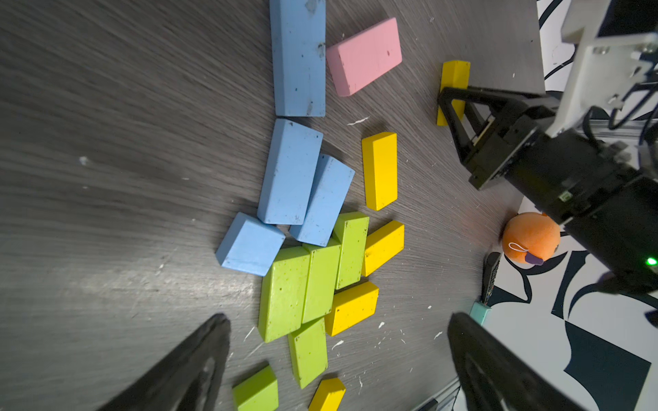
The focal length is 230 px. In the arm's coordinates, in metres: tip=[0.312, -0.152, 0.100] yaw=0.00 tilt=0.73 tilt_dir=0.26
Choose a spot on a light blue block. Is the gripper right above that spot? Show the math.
Light blue block: at (252, 241)
Going straight down, the gripper lands at: (262, 257)
Offset right in the picture ≈ -0.005 m
Offset up in the picture ≈ 0.012 m
Picture right, in the arm's axes = (cos(yaw), sin(yaw)) = (cos(0.00), sin(0.00)) = (1.000, 0.000)
Picture up, in the arm's axes = (-sin(yaw), cos(yaw)) = (0.000, 1.000)
Move = offset right × picture right + offset up × picture up = -0.005 × (1.000, 0.000) + 0.012 × (0.000, 1.000) = (-0.005, 0.012) m
Target = tip + move = (0.312, -0.152) + (-0.005, 0.012) = (0.307, -0.140) m
Distance to move = √((-0.005)² + 0.012²) = 0.013 m
Lined up (within 0.02 m)? 0.013 < 0.02, so yes
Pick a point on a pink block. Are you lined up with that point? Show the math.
Pink block: at (366, 54)
Going straight down, the gripper lands at: (262, 257)
Offset right in the picture ≈ 0.085 m
Offset up in the picture ≈ 0.118 m
Picture right, in the arm's axes = (cos(yaw), sin(yaw)) = (cos(0.00), sin(0.00)) = (1.000, 0.000)
Picture up, in the arm's axes = (-sin(yaw), cos(yaw)) = (0.000, 1.000)
Move = offset right × picture right + offset up × picture up = 0.085 × (1.000, 0.000) + 0.118 × (0.000, 1.000) = (0.085, 0.118) m
Target = tip + move = (0.312, -0.152) + (0.085, 0.118) = (0.397, -0.034) m
Distance to move = √(0.085² + 0.118²) = 0.145 m
Lined up (within 0.02 m)? 0.145 ≥ 0.02, so no
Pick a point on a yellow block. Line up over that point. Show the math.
Yellow block: at (378, 146)
Going straight down, the gripper lands at: (262, 257)
Offset right in the picture ≈ 0.106 m
Offset up in the picture ≈ 0.058 m
Picture right, in the arm's axes = (cos(yaw), sin(yaw)) = (cos(0.00), sin(0.00)) = (1.000, 0.000)
Picture up, in the arm's axes = (-sin(yaw), cos(yaw)) = (0.000, 1.000)
Move = offset right × picture right + offset up × picture up = 0.106 × (1.000, 0.000) + 0.058 × (0.000, 1.000) = (0.106, 0.058) m
Target = tip + move = (0.312, -0.152) + (0.106, 0.058) = (0.418, -0.094) m
Distance to move = √(0.106² + 0.058²) = 0.121 m
Lined up to begin with (within 0.02 m)? 0.121 ≥ 0.02, so no
